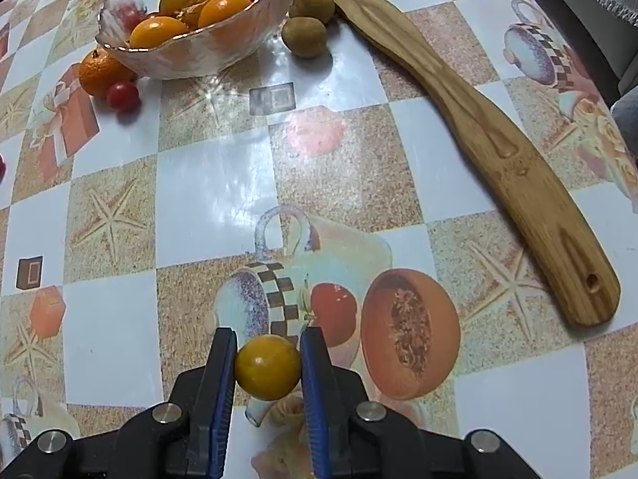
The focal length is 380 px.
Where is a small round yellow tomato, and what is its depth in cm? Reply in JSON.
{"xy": [268, 367], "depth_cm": 10.4}
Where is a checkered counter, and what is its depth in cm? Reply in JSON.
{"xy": [337, 192], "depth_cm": 16.7}
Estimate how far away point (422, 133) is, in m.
0.165
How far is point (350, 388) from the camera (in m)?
0.087
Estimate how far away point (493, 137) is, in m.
0.142
